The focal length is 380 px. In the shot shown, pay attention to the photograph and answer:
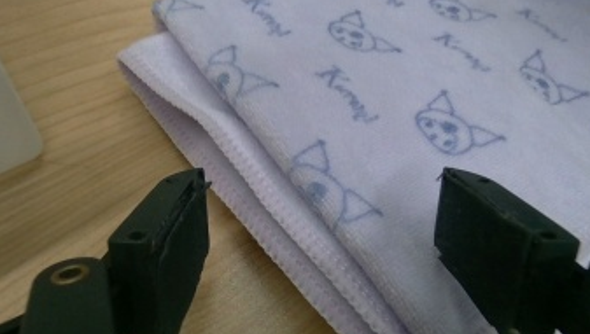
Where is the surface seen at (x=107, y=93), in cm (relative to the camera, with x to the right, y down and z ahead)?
(-7.5, -2.9, 14.9)

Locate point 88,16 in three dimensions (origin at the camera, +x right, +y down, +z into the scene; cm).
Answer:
(-9.4, -6.9, 16.9)

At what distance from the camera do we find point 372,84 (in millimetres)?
135

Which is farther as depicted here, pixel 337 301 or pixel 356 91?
pixel 356 91

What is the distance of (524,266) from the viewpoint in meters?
0.068

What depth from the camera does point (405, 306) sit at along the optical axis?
3.31 inches

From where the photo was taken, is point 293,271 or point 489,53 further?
point 489,53

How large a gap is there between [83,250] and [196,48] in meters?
0.077

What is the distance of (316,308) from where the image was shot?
0.109 m

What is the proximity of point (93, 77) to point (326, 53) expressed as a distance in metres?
0.095

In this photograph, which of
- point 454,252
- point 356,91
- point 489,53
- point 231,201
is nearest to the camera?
point 454,252

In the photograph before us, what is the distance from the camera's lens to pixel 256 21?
5.73 inches

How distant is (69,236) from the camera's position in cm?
11.7

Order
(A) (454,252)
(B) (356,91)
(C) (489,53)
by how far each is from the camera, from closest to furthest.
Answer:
(A) (454,252) < (B) (356,91) < (C) (489,53)

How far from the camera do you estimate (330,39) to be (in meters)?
0.146

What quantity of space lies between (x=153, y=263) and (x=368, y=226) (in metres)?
0.060

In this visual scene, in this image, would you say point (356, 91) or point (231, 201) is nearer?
point (231, 201)

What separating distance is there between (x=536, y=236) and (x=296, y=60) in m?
0.095

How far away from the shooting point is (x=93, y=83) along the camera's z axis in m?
0.150

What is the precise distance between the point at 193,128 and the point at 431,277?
0.288 feet

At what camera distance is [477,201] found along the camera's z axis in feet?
0.260

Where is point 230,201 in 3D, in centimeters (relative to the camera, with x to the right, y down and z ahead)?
(-1.8, 1.0, 10.7)

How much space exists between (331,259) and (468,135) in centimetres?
6.3
